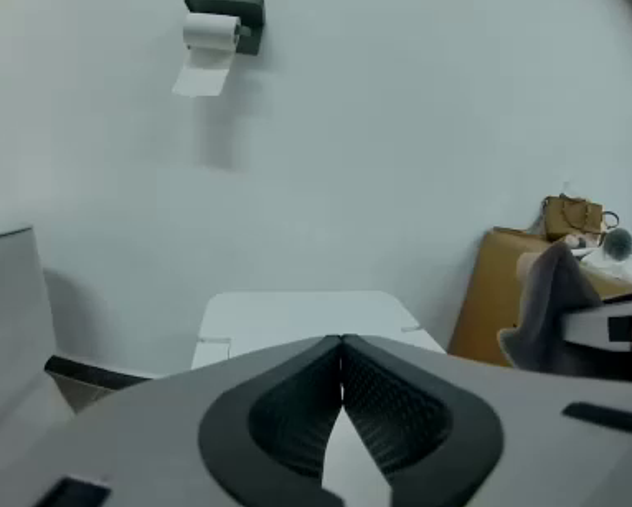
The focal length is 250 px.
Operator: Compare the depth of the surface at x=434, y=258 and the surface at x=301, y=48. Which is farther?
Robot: the surface at x=434, y=258
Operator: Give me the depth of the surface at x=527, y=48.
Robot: around 48.7 cm
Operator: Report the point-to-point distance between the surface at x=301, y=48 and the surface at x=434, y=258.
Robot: around 67.2 cm
